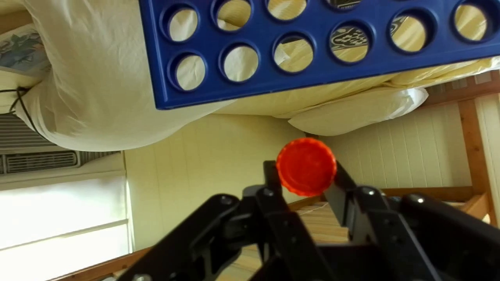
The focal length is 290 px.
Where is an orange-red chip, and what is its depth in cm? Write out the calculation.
Position in the image: (306, 163)
Edge pixels: (276, 167), (336, 167)
Size in pixels = 336 - 276 = 60 px
Actual size ~ 3.1 cm
Distance from the camera = focal length * actual size / size in pixels = 290 * 3.1 / 60 = 15.0 cm
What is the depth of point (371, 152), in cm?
187.5
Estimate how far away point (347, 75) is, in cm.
17.2
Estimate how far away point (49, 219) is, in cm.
108.2
